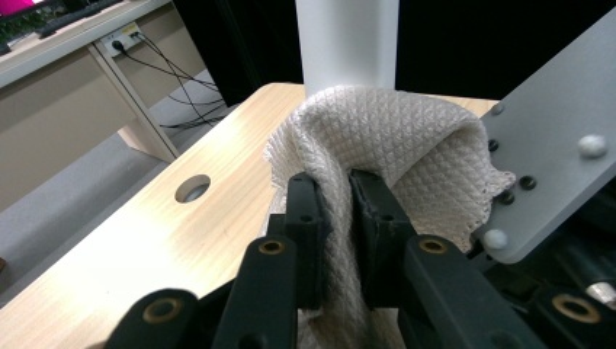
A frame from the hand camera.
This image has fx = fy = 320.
**Question:** I want to know how far the point at (66,186) is from the camera. [centimetres] No need to be exact. Digits only.
**Answer:** 190

**Question:** I want to know how far the point at (57,327) is from the camera. [centimetres] No need to be exact. Digits only.
**Answer:** 30

**Question:** I want to know how far the point at (361,245) is from the camera. [centimetres] No need to be exact. Digits only.
**Answer:** 8

**Question:** I want to know how far the point at (445,58) is from the camera. [centimetres] No need to be exact. Digits only.
**Answer:** 104

**Question:** I want to know how far the point at (128,175) is from the camera. [centimetres] No need to be exact. Digits only.
**Answer:** 179

